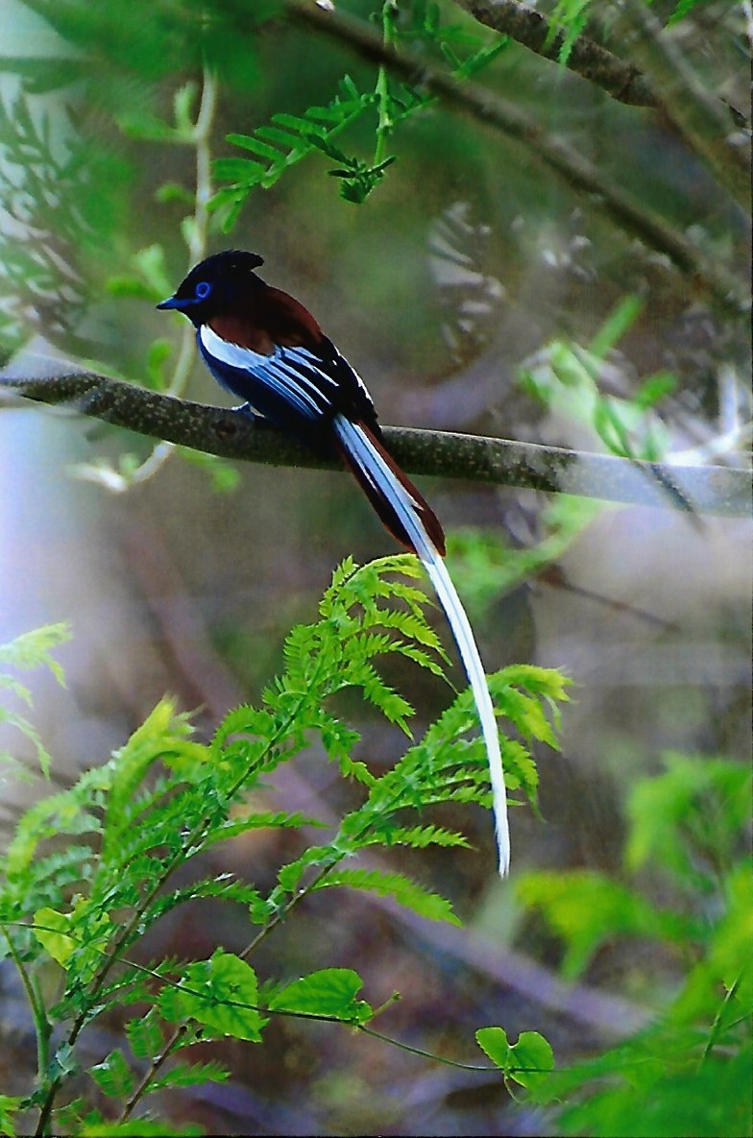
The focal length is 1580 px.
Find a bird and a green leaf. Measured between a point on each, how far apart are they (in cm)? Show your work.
Bird: pixel (330, 426), depth ≈ 73.1 cm
Green leaf: pixel (394, 891), depth ≈ 70.4 cm
Difference in the image plane ≈ 21.1 cm
Depth difference = 73.1 - 70.4 = 2.7 cm
Straight-line distance = sqrt(difference in the image plane^2 + depth difference^2) = sqrt(21.1^2 + 2.7^2) = 21.3 cm
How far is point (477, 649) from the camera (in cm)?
73.7
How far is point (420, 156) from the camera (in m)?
0.775
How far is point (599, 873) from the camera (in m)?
0.762
